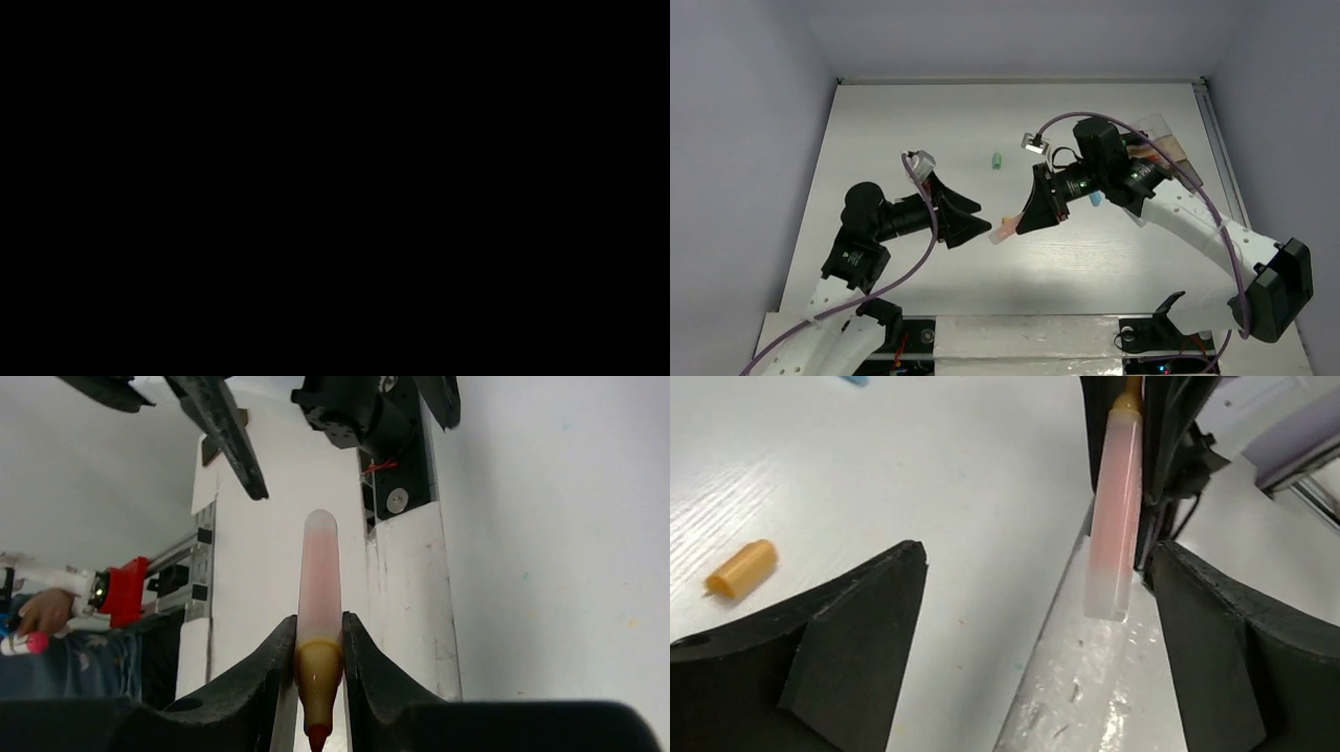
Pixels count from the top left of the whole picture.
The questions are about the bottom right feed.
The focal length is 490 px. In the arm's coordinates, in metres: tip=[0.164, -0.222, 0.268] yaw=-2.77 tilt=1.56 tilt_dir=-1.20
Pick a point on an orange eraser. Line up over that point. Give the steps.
Orange eraser: at (742, 568)
Where the gripper would land: (841, 729)
Gap right in the image ≈ -0.090 m
Gap up in the image ≈ 0.082 m
Image right, in the arm's axes = (cos(yaw), sin(yaw)) = (cos(-2.77), sin(-2.77)) = (-0.932, -0.363)
Image up, in the arm's axes = (-sin(yaw), cos(yaw)) = (0.363, -0.932)
Move = gap right · image right + gap up · image up = -0.090 · (-0.932, -0.363) + 0.082 · (0.363, -0.932) = (0.114, -0.044) m
Goal = tip + move = (0.164, -0.222) + (0.114, -0.044) = (0.278, -0.266) m
Distance to move = √(0.114² + (-0.044)²) = 0.122 m
Lined up already (within 0.02 m)? 0.122 ≥ 0.02, so no
